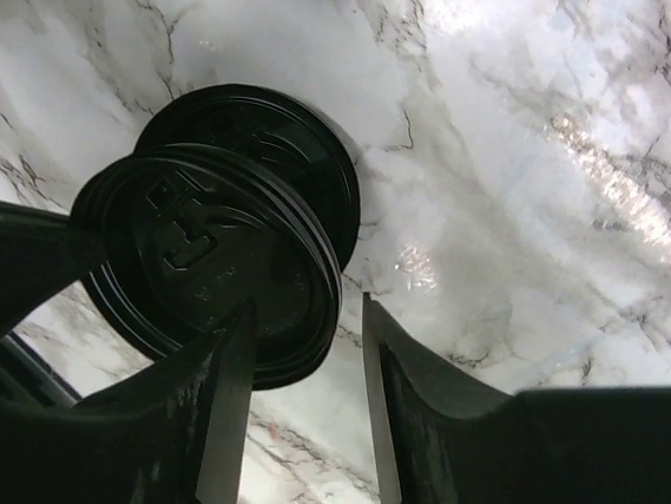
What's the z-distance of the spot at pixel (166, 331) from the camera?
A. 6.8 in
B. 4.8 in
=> A
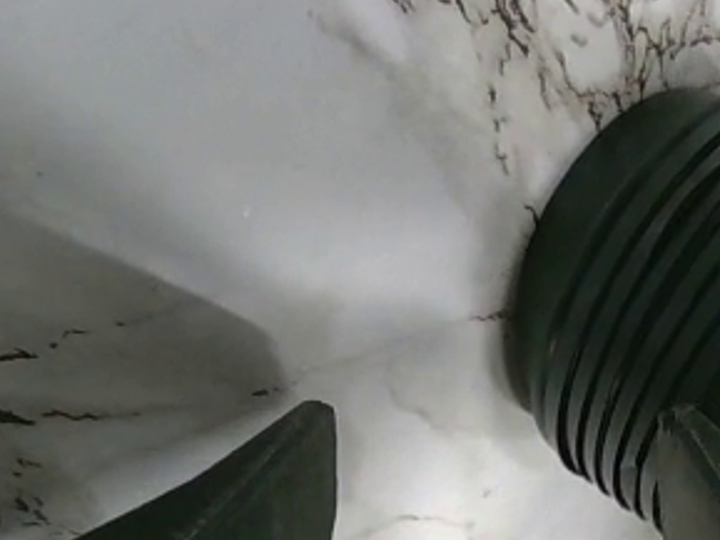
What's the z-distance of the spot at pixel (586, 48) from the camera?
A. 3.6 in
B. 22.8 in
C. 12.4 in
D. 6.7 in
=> D
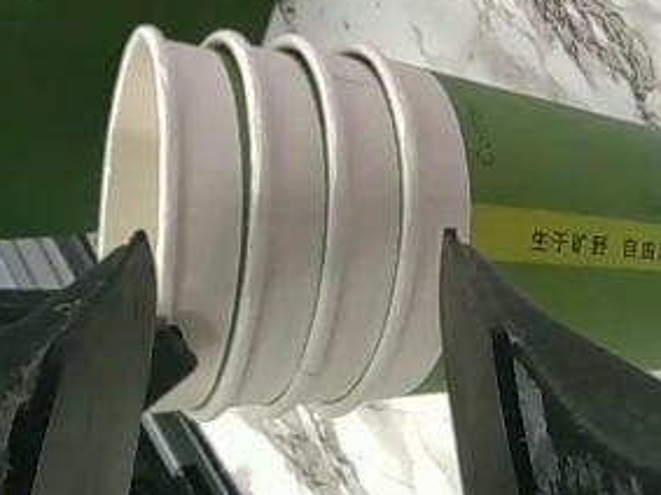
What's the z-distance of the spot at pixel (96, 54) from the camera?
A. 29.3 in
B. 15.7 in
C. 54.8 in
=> B
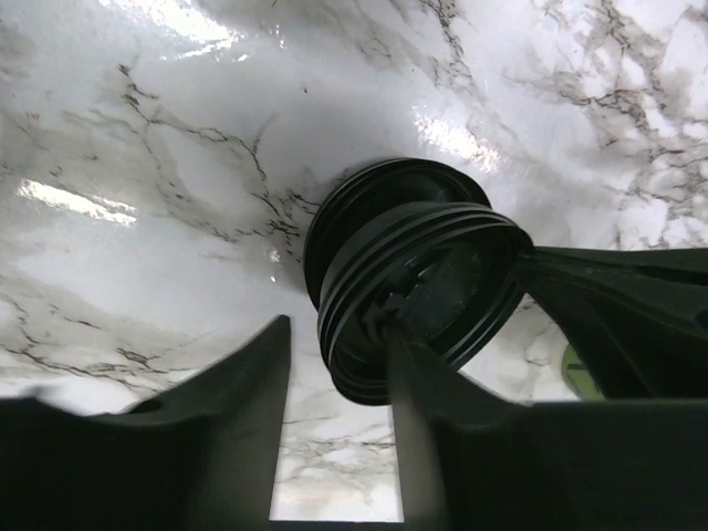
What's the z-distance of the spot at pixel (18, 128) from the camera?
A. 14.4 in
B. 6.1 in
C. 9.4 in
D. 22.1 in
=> B
